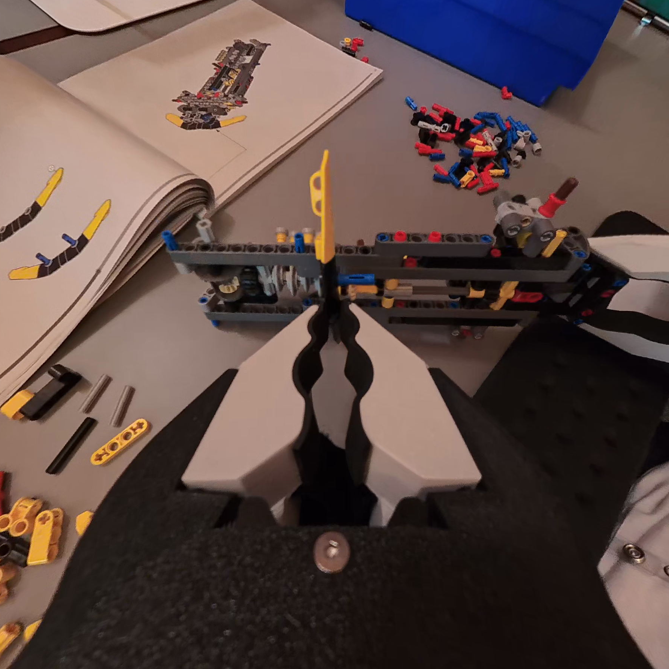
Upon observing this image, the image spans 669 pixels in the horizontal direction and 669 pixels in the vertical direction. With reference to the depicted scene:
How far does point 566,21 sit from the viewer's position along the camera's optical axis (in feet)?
0.959

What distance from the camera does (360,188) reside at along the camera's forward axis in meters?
0.273

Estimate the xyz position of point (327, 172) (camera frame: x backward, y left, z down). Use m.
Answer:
(-0.114, 0.003, -0.060)

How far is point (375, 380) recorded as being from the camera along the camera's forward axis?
91 millimetres

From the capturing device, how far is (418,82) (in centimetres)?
34.6

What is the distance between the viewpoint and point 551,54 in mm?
317

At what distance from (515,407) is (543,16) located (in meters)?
0.380

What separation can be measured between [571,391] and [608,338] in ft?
0.127

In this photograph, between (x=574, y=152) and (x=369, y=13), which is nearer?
(x=574, y=152)

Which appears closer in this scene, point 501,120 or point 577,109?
point 501,120

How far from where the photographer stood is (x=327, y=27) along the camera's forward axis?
0.369m

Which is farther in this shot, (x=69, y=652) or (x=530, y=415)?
(x=530, y=415)

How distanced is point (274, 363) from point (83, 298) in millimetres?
166

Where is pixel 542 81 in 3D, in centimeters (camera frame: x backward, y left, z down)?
(-33.7, -22.8, -27.6)

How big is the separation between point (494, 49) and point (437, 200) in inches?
8.36

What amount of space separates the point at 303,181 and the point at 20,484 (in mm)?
276

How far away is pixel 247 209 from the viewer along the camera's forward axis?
0.248 metres

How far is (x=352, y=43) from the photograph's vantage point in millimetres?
352

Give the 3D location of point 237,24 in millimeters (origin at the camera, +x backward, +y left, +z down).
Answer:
(-343, 107, -341)

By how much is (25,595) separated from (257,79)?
0.420 m

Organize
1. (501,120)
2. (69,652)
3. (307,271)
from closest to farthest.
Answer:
(69,652), (307,271), (501,120)

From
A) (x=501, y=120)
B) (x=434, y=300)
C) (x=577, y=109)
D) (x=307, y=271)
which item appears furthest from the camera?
(x=577, y=109)

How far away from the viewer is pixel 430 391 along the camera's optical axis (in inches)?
3.44
